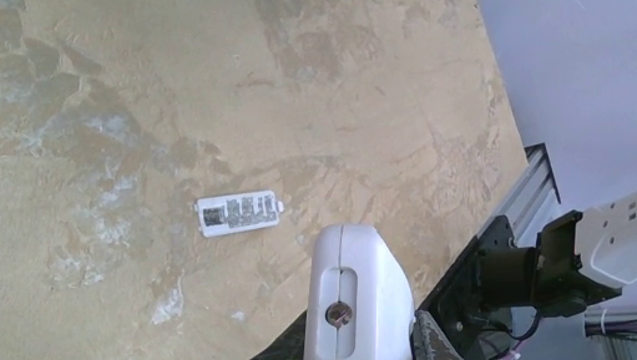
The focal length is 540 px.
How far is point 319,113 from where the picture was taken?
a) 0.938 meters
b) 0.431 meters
b)
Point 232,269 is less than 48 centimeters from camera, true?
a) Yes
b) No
a)
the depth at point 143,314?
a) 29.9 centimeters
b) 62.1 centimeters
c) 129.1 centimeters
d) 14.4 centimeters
a)
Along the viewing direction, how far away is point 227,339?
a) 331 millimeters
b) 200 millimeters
a)
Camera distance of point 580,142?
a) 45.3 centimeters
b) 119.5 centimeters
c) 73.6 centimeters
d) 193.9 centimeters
c)
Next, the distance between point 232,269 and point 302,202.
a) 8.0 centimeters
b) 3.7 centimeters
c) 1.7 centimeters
a)
